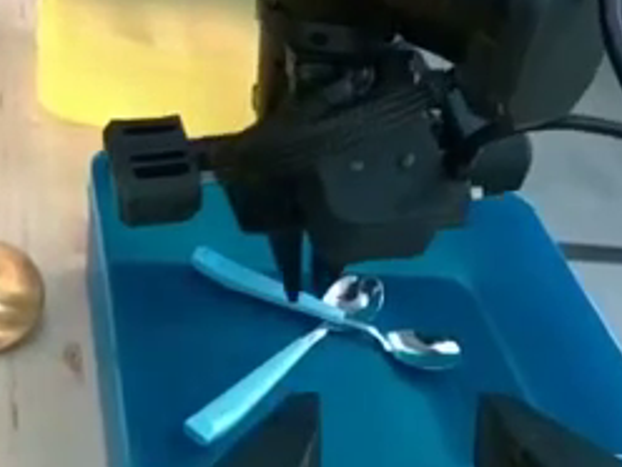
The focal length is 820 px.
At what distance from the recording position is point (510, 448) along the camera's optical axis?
89mm

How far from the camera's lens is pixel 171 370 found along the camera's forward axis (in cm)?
38.8

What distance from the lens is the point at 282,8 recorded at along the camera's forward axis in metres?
0.307

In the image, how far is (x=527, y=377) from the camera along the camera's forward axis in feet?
1.505

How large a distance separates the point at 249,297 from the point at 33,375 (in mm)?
124

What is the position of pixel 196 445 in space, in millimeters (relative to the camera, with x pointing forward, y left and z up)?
(361, 51, -95)

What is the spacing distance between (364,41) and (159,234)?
0.570ft

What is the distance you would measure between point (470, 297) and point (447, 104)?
22.1 cm

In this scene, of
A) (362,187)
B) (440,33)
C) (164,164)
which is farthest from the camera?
(164,164)

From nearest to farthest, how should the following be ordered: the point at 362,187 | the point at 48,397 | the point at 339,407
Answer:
the point at 362,187 < the point at 48,397 < the point at 339,407

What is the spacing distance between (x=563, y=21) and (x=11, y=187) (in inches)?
12.20

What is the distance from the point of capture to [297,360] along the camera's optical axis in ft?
1.341

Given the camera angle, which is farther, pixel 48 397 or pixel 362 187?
pixel 48 397

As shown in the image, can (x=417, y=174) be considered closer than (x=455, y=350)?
Yes

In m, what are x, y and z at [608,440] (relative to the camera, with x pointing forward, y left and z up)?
(0.401, -0.150, -0.105)

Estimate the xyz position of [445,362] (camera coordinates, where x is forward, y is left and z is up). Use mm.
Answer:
(443, -74, -71)

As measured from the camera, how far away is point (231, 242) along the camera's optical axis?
44.5 centimetres

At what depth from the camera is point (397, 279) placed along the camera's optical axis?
494 mm

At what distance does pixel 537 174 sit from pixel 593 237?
27.2cm

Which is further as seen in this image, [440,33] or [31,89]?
[31,89]

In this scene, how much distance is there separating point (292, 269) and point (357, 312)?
7.5cm

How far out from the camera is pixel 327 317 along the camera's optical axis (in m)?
0.442

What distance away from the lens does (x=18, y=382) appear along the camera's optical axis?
0.357 metres
